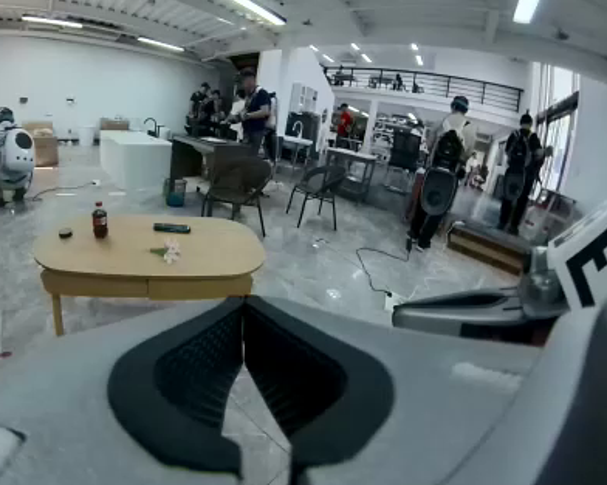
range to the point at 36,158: 74.1 inches
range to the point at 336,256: 86.9 inches
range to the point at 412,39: 106.2 inches
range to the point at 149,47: 130.0 inches
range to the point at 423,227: 109.3 inches
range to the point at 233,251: 39.7 inches
